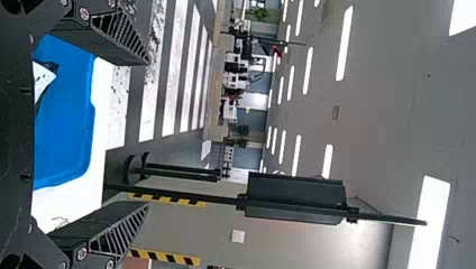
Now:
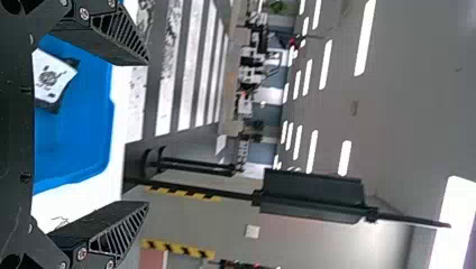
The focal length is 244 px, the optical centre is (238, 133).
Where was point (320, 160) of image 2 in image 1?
[304, 165]
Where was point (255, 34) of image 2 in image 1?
[239, 40]
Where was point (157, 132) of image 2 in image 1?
[141, 138]
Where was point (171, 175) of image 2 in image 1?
[155, 181]
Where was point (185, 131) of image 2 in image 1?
[170, 137]
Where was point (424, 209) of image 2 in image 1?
[403, 208]
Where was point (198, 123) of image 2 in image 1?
[182, 129]
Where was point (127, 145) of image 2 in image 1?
[108, 151]
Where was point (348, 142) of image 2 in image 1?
[330, 147]
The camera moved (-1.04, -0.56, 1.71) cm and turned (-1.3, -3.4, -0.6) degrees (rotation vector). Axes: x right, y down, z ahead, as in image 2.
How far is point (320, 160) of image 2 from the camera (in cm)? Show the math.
Match in image 1: (304, 165)
Lens distortion: small
With the camera's turn undone = (304, 165) rotated by (1.3, 3.4, 0.6) degrees = (319, 161)
Parallax in x = 319 − 320 = -1 px, too small to triangulate
Depth ≈ 560.1 cm
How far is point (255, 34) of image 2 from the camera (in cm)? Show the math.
Match in image 1: (239, 40)
Lens distortion: small
With the camera's turn undone = (239, 40) rotated by (1.3, 3.4, 0.6) degrees = (255, 33)
Parallax in y = 33 − 34 = -1 px, too small to triangulate
Depth ≈ 923.5 cm
